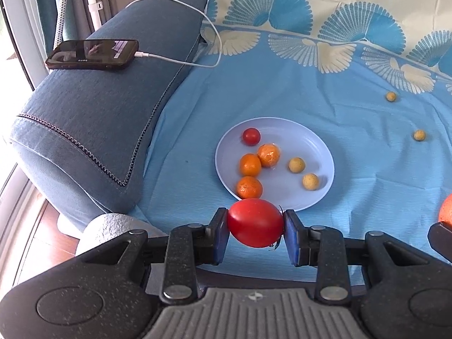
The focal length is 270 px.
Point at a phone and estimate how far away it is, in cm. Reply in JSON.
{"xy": [77, 54], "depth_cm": 34.0}
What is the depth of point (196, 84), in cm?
56.7
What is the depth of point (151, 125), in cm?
45.2
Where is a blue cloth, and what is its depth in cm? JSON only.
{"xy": [392, 182], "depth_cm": 44.5}
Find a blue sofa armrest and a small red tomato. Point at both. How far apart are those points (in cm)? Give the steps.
Blue sofa armrest: pixel (81, 135), depth ≈ 28.3 cm
Small red tomato: pixel (254, 220), depth ≈ 12.8 cm
Difference in the image plane ≈ 22.8 cm
Depth difference = 28.3 - 12.8 = 15.5 cm
Straight-line distance = √(difference in the image plane² + depth difference²) = √(22.8² + 15.5²) = 27.6 cm
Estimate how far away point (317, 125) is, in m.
0.531
